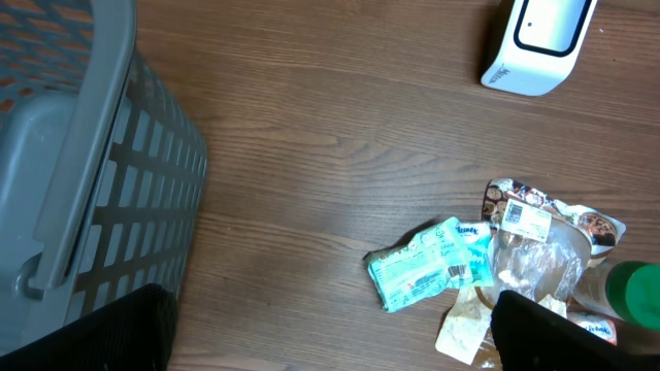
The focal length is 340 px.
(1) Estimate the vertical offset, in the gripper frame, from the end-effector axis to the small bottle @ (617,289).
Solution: Down by 7 inches
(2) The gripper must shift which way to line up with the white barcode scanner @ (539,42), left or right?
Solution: Right
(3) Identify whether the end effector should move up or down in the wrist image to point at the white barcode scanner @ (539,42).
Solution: Up
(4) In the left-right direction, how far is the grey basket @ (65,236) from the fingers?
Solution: Left by 4 inches
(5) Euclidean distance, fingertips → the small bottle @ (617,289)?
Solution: Around 16 inches
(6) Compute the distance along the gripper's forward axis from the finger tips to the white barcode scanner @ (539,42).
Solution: Around 13 inches
